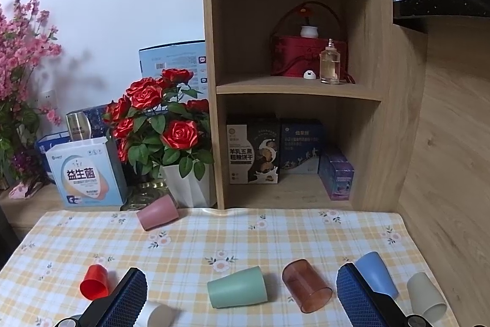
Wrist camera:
Left/right direction to push the translucent blue-grey cup @ (371, 265) to the green cup @ (242, 288): left.
Carrying the white flowerpot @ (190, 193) to the brown cup @ (310, 292) means a horizontal move to the right in the frame.
Toward the white flowerpot, the translucent blue-grey cup @ (371, 265) must move in the image in this vertical direction: up.
the white flowerpot is the destination; in depth from the camera, the brown cup @ (310, 292) goes farther
In this shot, the vertical image direction of the brown cup @ (310, 292) with respect to the white flowerpot is down.
